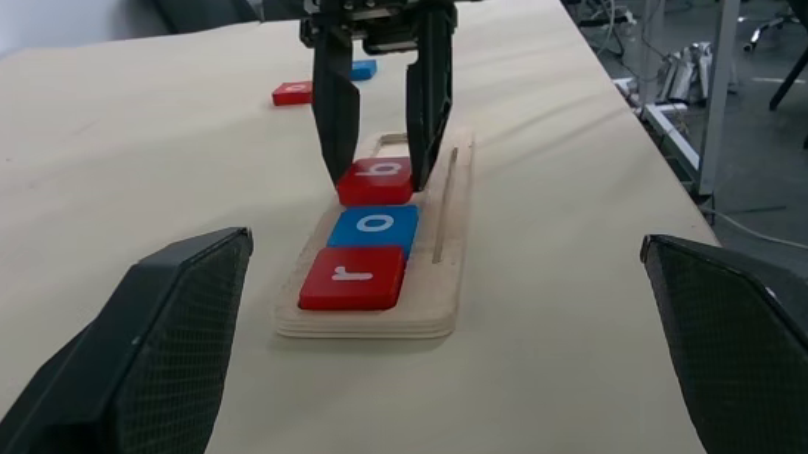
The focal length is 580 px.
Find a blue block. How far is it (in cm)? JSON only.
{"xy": [382, 226], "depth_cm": 21.5}
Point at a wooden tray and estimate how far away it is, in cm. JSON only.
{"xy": [425, 311], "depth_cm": 17.5}
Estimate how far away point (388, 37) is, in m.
0.254
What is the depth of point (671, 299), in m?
0.094
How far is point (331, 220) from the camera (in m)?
0.229
